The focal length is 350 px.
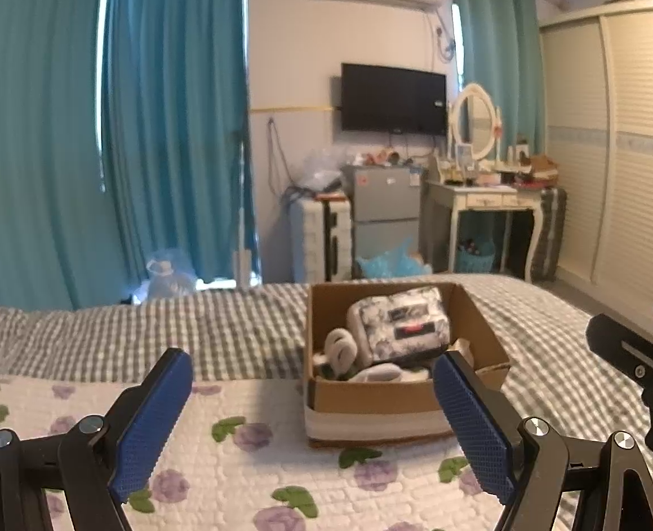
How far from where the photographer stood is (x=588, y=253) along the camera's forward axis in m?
2.01

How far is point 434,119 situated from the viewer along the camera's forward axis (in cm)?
207.2

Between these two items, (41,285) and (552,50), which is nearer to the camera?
(41,285)

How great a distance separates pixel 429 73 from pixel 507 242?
135.7 cm

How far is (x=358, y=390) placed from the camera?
0.30 meters

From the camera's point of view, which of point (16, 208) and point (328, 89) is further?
point (328, 89)

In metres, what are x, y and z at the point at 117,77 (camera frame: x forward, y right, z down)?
(1.641, -1.283, -1.172)

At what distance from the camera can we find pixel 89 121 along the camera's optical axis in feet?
5.01

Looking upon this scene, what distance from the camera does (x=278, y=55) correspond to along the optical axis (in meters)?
1.84

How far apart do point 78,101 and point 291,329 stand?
1.80 meters

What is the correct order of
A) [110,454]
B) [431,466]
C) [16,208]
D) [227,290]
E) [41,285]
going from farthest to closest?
[41,285]
[16,208]
[227,290]
[431,466]
[110,454]

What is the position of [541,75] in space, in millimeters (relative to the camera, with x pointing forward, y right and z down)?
(2073, 1733, -1485)

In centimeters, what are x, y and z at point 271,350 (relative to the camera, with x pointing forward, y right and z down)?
(49.7, -7.9, 12.4)

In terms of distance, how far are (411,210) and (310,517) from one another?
1.81m

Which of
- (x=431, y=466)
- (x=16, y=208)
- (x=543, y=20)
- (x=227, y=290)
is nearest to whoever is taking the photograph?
(x=431, y=466)

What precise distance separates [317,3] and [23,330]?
7.431 ft

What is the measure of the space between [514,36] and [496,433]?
2882mm

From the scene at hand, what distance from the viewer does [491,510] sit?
26.6 centimetres

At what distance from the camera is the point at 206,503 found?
273 millimetres

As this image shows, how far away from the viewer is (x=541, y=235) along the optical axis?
6.862ft

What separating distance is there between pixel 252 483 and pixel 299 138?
1.99 meters

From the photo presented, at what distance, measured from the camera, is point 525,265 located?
7.138 ft
